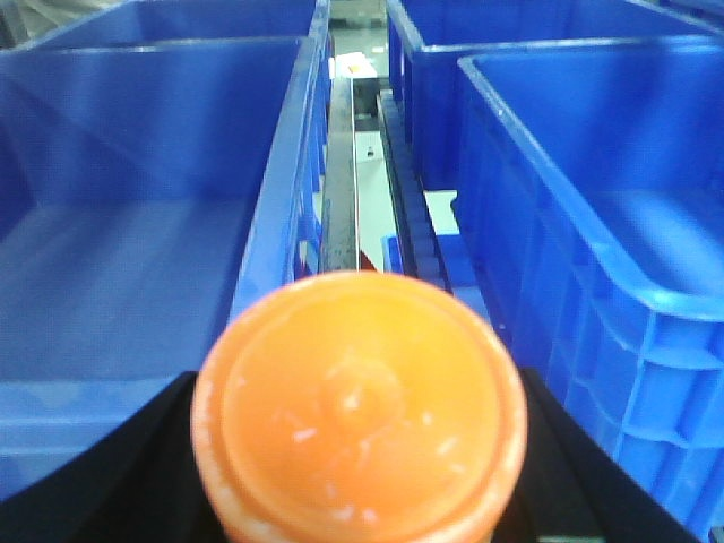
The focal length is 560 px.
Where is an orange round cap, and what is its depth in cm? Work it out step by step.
Location: (361, 402)
Endpoints: (192, 406), (525, 406)
Span in pixels = 525 - 192 = 333 px
Actual span: about 4.9 cm
Depth = focal length * actual span / span in pixels = 560 * 4.9 / 333 = 8.2 cm
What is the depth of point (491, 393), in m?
0.083
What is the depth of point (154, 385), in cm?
17.6
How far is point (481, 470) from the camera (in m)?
0.075
